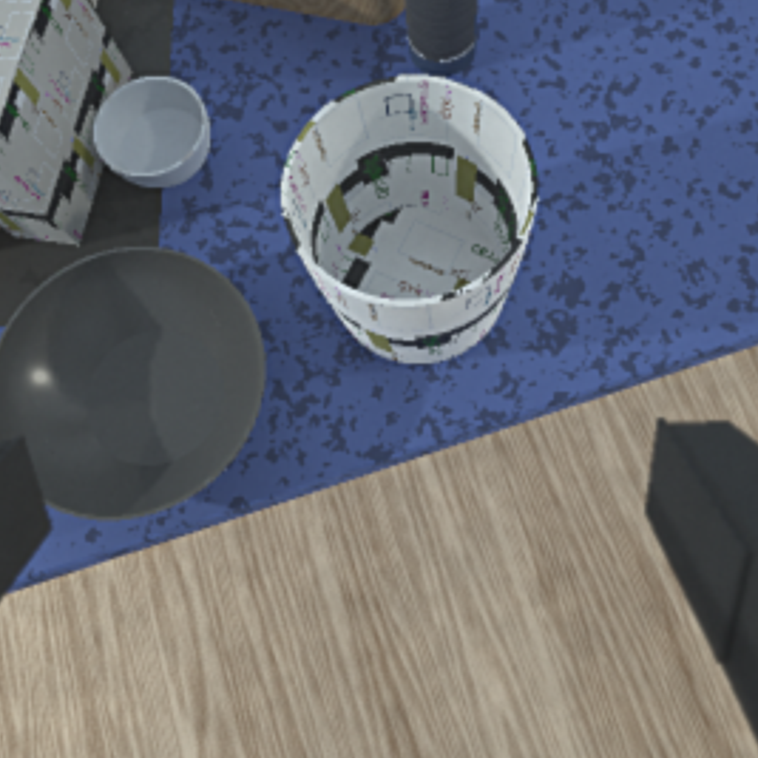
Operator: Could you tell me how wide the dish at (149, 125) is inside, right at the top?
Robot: 7 cm
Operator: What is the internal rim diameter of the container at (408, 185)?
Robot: 12 cm
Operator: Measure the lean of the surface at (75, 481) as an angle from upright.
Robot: 41 deg
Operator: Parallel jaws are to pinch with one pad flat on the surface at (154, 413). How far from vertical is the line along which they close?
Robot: 0 deg
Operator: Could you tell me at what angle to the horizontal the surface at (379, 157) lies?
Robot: 86 deg
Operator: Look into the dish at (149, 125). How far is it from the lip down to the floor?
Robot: 2 cm
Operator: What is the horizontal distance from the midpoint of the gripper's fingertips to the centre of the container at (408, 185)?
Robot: 18 cm
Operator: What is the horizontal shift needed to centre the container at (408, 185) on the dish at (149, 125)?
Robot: 20 cm
